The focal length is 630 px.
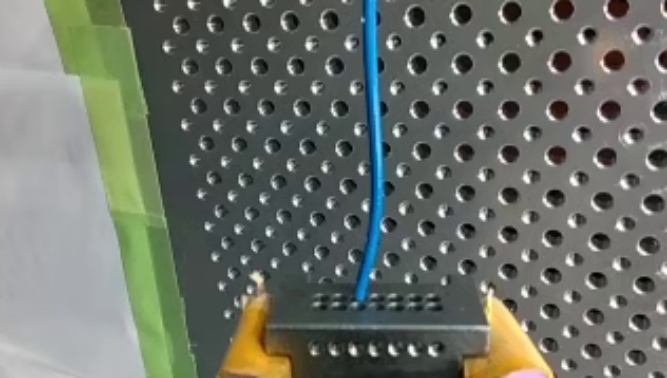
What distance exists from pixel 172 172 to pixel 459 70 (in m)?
0.174

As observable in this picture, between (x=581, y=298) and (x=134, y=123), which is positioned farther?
(x=134, y=123)

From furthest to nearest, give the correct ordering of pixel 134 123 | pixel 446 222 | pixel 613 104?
pixel 134 123, pixel 446 222, pixel 613 104

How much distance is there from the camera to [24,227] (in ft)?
1.472

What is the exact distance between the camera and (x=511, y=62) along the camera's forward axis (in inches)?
10.61

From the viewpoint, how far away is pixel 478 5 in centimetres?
26.4

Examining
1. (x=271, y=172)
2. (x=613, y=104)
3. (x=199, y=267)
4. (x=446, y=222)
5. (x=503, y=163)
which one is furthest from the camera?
(x=199, y=267)

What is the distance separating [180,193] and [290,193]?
7.1 centimetres

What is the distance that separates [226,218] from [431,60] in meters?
0.151

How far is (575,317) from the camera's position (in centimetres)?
30.1

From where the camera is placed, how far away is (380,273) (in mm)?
336

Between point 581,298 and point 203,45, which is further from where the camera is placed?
point 203,45

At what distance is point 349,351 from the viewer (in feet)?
0.369

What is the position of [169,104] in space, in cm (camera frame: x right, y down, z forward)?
(-8.6, -4.4, 34.7)

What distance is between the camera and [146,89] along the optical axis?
0.349 metres

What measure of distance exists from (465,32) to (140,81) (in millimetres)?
176

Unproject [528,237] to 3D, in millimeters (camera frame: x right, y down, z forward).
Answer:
(92, 23, 294)

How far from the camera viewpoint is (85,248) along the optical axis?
1.398 ft

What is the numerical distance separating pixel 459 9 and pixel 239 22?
0.105 metres

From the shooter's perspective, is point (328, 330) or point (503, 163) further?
point (503, 163)

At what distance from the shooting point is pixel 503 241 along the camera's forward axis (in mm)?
301

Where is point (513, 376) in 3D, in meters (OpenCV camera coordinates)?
(0.032, 0.033, 0.108)

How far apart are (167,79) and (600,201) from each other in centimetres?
22.3
